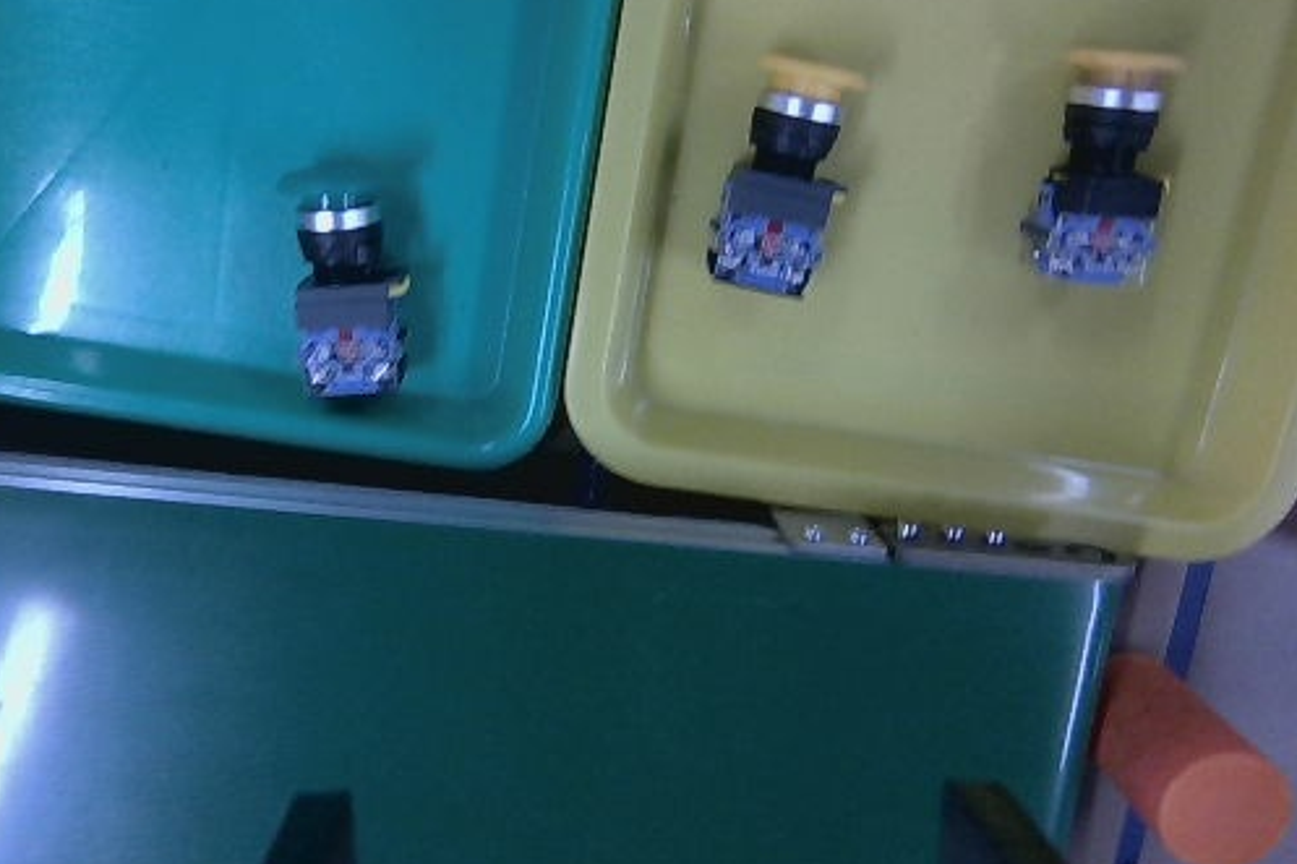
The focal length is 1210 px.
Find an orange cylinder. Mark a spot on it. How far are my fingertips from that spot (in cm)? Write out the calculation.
Where the fingertips would meet: at (642, 836), depth: about 16.0 cm
Orange cylinder: at (1217, 802), depth: about 40.7 cm
Forward = object depth - fingertip depth = 40.7 - 16.0 = 24.7 cm
Right of the fingertips: about 21.1 cm
Down from the fingertips: about 7.8 cm
Total distance = sqrt(forward^2 + right^2 + down^2) = sqrt(24.7^2 + 21.1^2 + 7.8^2) = 33.4 cm
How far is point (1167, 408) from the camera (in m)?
0.45
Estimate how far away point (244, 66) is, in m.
0.42
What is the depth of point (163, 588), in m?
0.40
